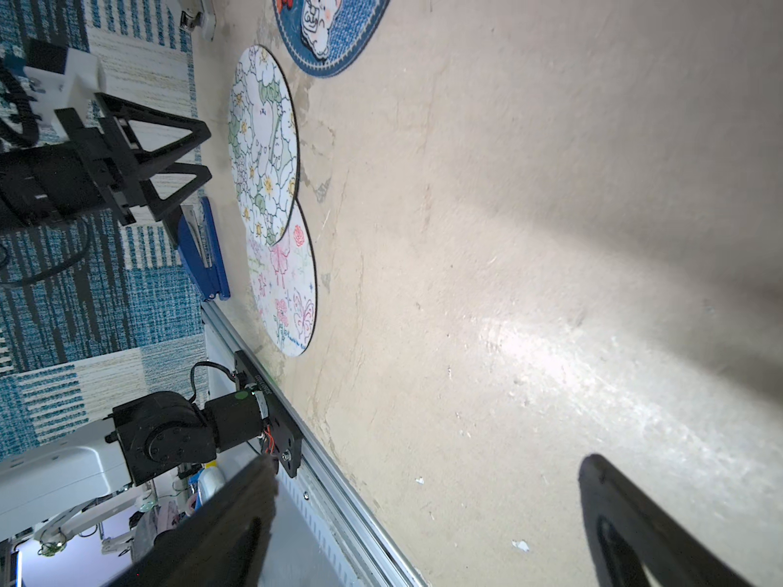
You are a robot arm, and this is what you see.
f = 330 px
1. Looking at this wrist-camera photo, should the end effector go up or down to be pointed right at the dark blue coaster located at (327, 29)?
Up
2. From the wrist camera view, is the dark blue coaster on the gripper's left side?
Yes
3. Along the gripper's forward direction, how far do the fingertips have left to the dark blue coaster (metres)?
About 0.221 m
